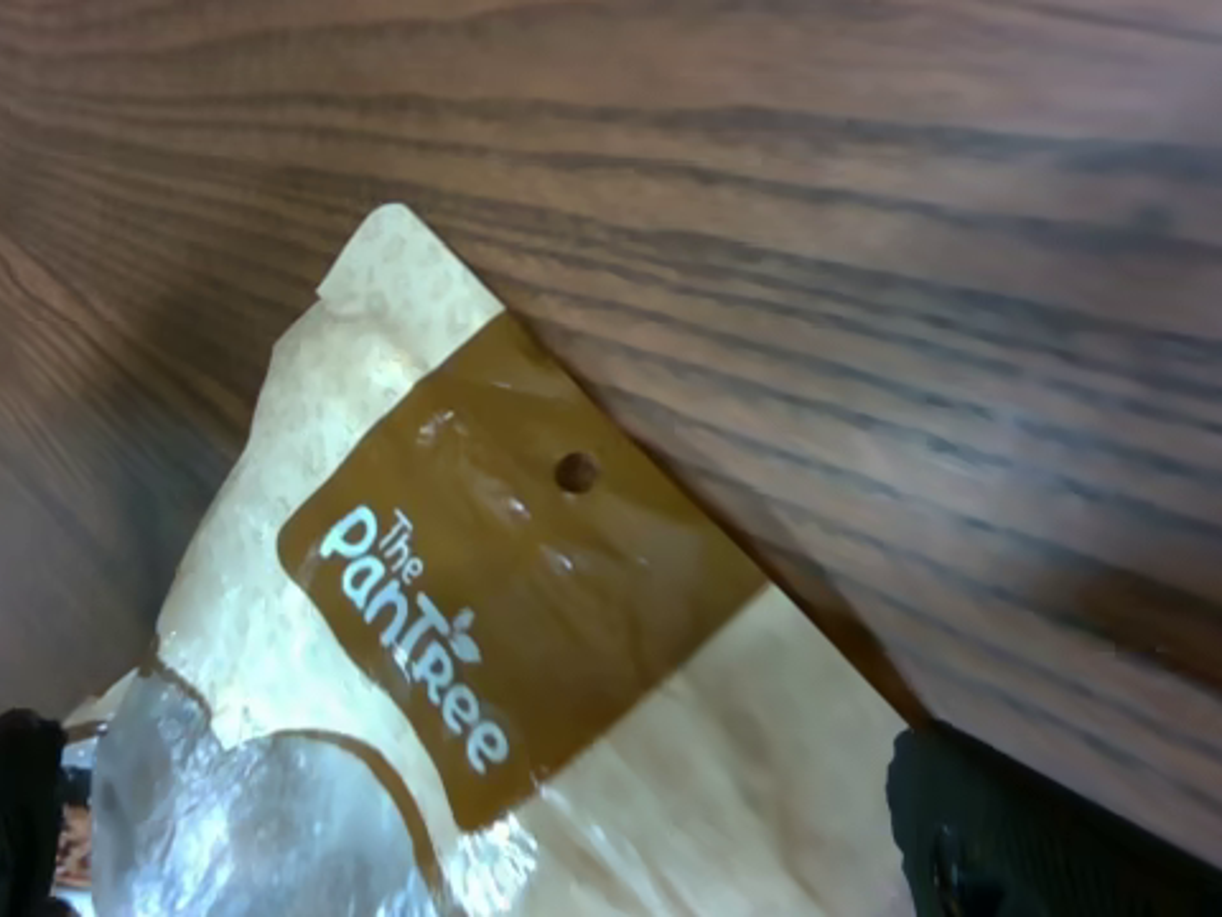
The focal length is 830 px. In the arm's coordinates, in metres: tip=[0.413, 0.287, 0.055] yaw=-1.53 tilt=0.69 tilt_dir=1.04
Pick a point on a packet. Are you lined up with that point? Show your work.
Packet: pixel (490, 704)
Spot straight below the gripper: (676, 644)
Error right in the image ≈ -0.031 m
Error up in the image ≈ -0.014 m
Image right, in the arm's axes = (cos(yaw), sin(yaw)) = (cos(-1.53), sin(-1.53)) = (0.041, -0.999)
Image up, in the arm's axes = (-sin(yaw), cos(yaw)) = (0.999, 0.041)
Move = error right × image right + error up × image up = -0.031 × (0.041, -0.999) + (-0.014) × (0.999, 0.041) = (-0.015, 0.030) m
Target = tip + move = (0.413, 0.287) + (-0.015, 0.030) = (0.398, 0.317) m
Distance to move = √((-0.015)² + 0.030²) = 0.034 m
Lined up (within 0.02 m)? 0.034 ≥ 0.02, so no
